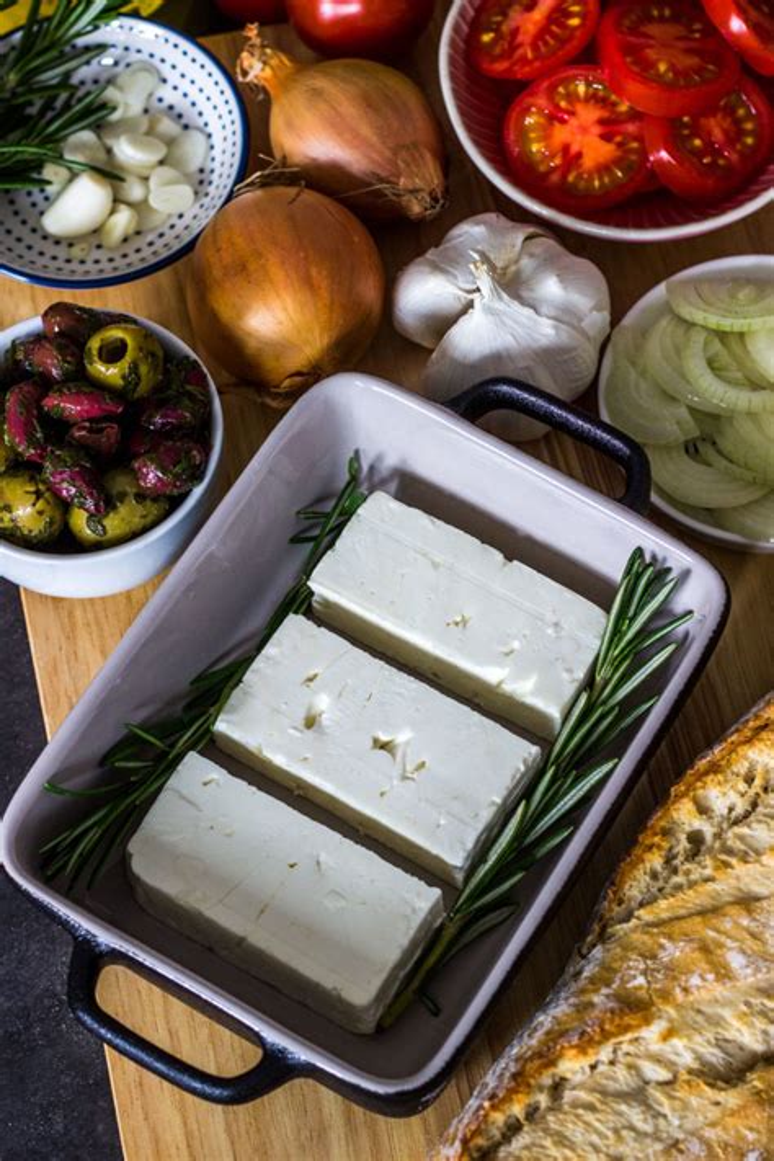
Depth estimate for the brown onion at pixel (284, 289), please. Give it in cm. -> approx. 68.1cm
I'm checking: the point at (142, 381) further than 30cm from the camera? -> yes
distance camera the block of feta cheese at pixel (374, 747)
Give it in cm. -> approx. 64.4cm
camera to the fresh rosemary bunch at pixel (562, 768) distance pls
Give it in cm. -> approx. 64.6cm
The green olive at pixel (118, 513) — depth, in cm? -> approx. 65.3cm
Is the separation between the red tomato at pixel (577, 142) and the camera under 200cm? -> yes
